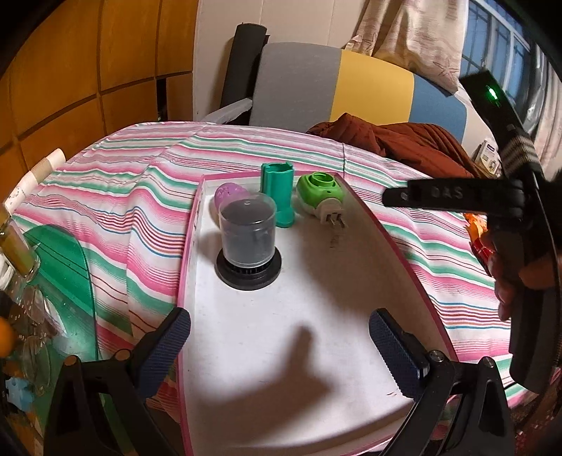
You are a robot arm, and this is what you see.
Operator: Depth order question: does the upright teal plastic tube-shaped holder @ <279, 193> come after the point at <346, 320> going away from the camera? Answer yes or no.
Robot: Yes.
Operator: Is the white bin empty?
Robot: No, it has items in it.
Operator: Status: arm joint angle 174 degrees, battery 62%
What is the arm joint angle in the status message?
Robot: 174 degrees
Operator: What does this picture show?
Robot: It shows a white bin with a few small, colourful items in it on a striped bed, with black gripper parts in the foreground.
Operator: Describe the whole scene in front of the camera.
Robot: A white open bin sits on a bed with a pink, green and white striped cover, holding a clear cup on a black base and a few teal, green and purple items at its far end. Black gripper parts show at the bottom, and a hand holds a black device on the right. Behind the bin are a brown cloth, a headboard with grey, yellow and blue sections, and a window with a curtain.
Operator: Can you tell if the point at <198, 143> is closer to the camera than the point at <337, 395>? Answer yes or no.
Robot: No.
